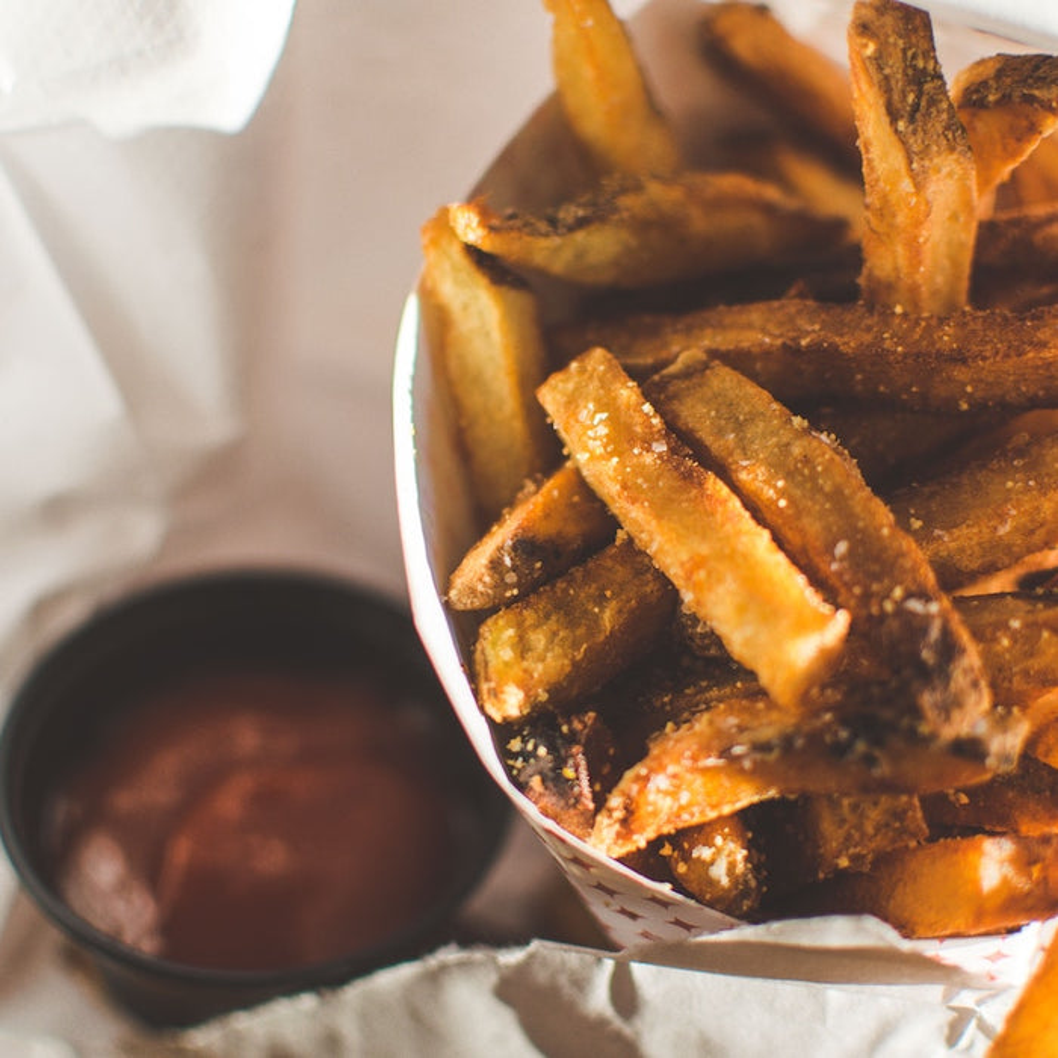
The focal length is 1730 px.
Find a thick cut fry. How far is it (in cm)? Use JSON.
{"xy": [767, 768], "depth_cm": 23.6}
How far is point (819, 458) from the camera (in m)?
0.247
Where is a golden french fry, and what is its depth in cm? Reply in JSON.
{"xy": [655, 228], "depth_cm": 28.5}
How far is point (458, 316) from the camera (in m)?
0.282
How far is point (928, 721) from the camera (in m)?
0.229
